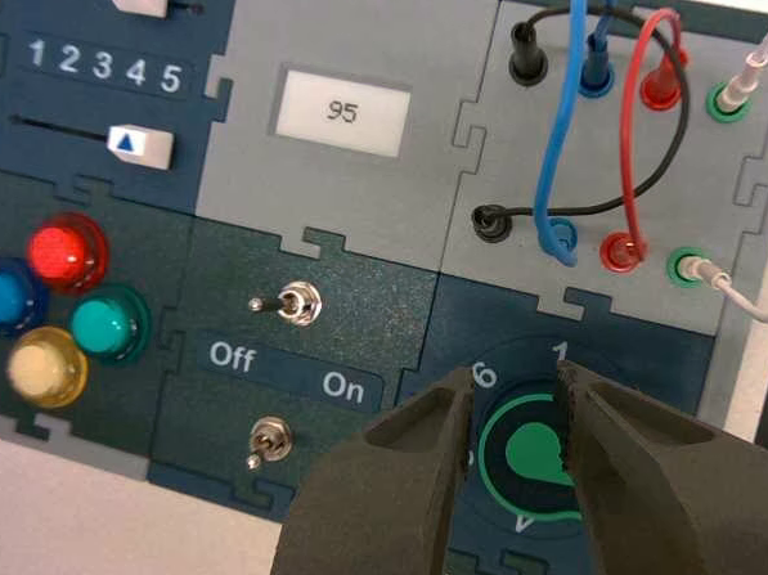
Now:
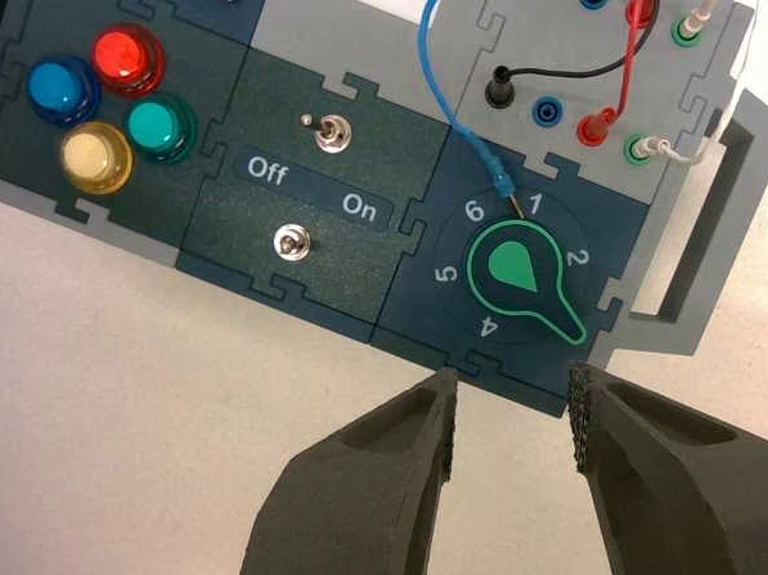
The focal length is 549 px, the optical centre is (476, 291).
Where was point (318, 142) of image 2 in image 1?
[282, 318]
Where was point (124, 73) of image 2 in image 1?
[64, 271]
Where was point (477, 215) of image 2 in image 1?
[488, 379]
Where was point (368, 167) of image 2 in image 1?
[347, 338]
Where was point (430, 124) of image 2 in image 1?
[413, 274]
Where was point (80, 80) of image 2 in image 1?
[21, 285]
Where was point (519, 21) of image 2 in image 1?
[503, 129]
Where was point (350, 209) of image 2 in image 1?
[332, 390]
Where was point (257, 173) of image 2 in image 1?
[222, 360]
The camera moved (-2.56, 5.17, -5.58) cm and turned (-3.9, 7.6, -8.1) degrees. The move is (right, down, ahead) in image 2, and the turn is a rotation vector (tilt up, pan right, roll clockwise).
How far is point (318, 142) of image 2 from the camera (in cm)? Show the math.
Same point in image 1: (282, 318)
Lens distortion: small
Without the rotation = (282, 318) rotated by (3.9, -7.6, 8.1) degrees = (196, 247)
Shift in x = 196 - 318 = -122 px
Pixels from centre = 196 - 476 = -280 px
Depth = (focal length * move right - pixels from centre * move ahead) / shift = (549 * (-2.56) - (-280) * (-5.58)) / (-122) = (-1405.44 - 1562.4) / (-122) = -2967.84 / (-122) = 24.3 cm
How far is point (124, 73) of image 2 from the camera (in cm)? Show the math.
Same point in image 1: (64, 271)
Lens distortion: small
Without the rotation = (64, 271) rotated by (3.9, -7.6, 8.1) degrees = (-57, 158)
Shift in x = -57 - 124 = -181 px
Pixels from centre = -57 - 476 = -533 px
Depth = (focal length * move right - pixels from centre * move ahead) / shift = (549 * (-2.56) - (-533) * (-5.58)) / (-181) = (-1405.44 - 2974.14) / (-181) = -4379.58 / (-181) = 24.2 cm
